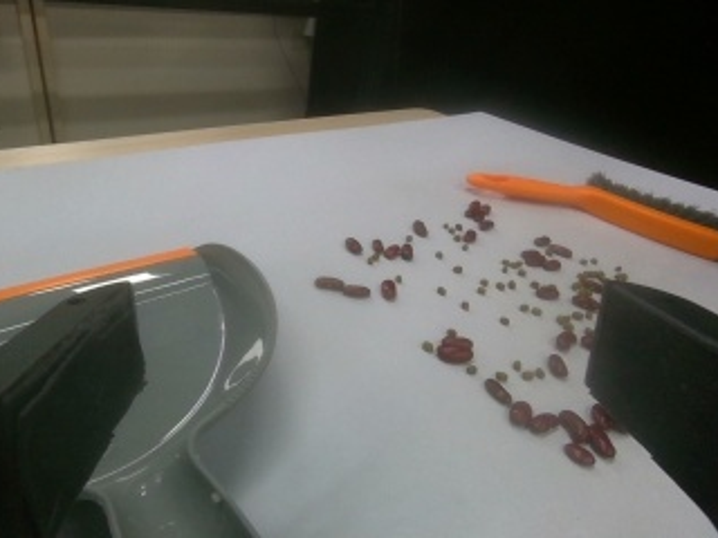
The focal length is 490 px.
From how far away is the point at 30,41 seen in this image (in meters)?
1.115

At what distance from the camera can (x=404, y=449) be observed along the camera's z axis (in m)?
0.191

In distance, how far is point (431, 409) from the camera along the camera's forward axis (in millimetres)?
212

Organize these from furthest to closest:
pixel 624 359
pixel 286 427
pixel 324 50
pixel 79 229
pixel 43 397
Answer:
pixel 324 50
pixel 79 229
pixel 286 427
pixel 624 359
pixel 43 397

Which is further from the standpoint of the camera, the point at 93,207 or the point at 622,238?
the point at 622,238

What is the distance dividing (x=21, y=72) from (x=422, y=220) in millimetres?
1257

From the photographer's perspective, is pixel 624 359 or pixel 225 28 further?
pixel 225 28

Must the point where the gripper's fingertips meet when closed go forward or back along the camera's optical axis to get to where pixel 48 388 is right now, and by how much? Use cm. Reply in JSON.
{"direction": "back", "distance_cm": 5.5}

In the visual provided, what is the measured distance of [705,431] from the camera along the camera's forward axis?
0.243 ft

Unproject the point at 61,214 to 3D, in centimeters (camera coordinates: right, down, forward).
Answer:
(-19.0, -3.5, 29.2)

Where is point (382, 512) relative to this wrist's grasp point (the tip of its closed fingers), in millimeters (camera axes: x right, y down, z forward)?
(8, 77, 54)

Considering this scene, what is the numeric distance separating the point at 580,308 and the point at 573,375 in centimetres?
7.0

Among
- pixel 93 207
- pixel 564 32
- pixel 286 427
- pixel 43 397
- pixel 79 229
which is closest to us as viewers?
pixel 43 397

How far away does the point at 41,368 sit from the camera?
0.194ft

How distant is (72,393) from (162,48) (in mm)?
1551

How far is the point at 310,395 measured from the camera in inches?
8.08

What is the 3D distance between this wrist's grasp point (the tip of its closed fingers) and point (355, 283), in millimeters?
171

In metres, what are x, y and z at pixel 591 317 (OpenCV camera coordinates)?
(0.134, 0.028, 0.296)

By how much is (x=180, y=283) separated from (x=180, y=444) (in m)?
0.100

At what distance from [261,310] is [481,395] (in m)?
0.106

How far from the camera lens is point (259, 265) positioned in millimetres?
283

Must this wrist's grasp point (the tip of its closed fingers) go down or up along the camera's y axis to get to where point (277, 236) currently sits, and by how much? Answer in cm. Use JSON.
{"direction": "up", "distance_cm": 2.8}

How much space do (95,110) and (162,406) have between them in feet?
4.598

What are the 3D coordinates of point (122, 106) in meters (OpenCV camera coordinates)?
(-0.692, -0.476, 1.356)

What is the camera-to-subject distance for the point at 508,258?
34.4 cm

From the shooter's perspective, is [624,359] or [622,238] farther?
[622,238]

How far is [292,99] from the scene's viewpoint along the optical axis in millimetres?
1767
